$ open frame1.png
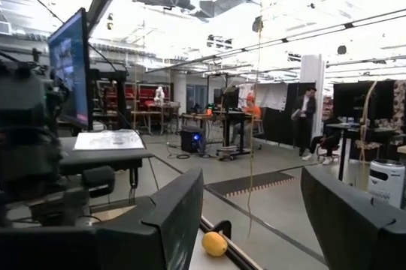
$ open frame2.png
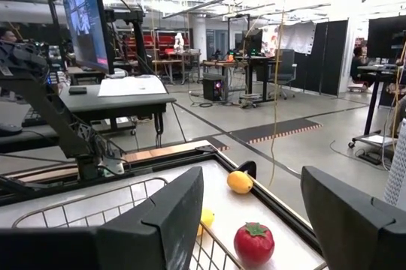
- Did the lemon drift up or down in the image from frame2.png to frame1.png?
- down
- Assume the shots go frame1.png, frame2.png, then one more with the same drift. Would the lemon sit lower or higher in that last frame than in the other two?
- higher
